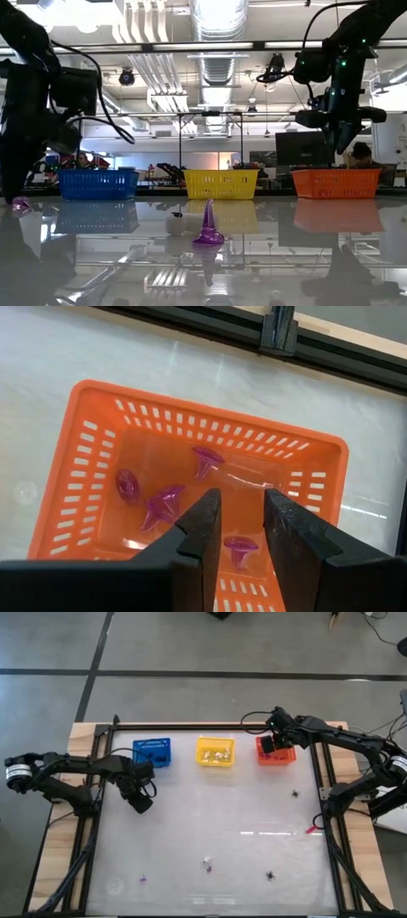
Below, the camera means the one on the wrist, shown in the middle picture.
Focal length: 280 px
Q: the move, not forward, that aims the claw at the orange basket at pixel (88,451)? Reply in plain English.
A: 89 millimetres left and 3 millimetres up in the tool frame.
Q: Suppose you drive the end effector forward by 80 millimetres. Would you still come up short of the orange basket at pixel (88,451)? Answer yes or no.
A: no
